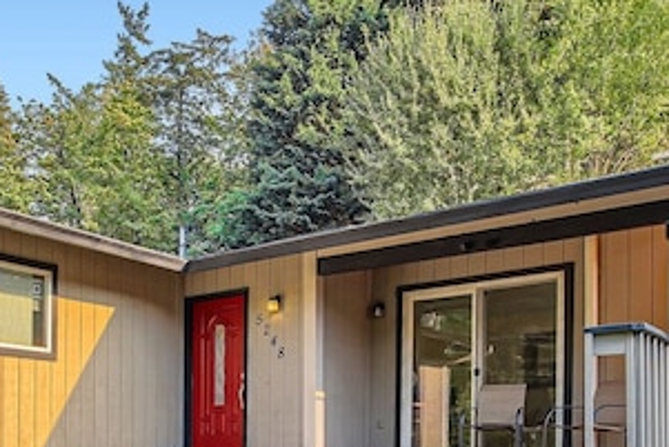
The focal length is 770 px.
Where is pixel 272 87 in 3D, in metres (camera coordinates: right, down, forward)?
(-1.35, -2.77, 16.30)

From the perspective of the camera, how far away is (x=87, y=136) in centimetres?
2041

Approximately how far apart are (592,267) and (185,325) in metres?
4.35

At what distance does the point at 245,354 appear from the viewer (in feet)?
27.2

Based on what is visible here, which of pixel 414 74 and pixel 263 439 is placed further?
pixel 414 74

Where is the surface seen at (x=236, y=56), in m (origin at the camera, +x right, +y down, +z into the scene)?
(-2.96, -4.86, 23.09)

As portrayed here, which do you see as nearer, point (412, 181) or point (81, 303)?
point (81, 303)

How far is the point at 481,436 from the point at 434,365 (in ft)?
2.87

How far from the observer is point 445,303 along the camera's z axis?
8255 millimetres

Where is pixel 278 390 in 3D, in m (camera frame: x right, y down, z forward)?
(-0.59, 1.76, 7.97)

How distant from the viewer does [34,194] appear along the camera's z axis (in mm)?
21028

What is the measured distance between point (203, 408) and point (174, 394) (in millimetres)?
376

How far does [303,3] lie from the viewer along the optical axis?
55.9 feet

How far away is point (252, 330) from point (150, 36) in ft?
55.7

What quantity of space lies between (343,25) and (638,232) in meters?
10.7

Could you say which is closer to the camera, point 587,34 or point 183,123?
point 587,34

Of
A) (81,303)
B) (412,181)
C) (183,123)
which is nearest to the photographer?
(81,303)

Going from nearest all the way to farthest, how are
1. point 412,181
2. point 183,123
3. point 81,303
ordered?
point 81,303, point 412,181, point 183,123

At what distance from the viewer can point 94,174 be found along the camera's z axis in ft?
65.1

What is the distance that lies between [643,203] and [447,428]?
308cm

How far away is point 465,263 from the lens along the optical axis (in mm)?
8126

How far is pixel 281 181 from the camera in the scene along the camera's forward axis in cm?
1567

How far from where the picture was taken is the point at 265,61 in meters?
16.9
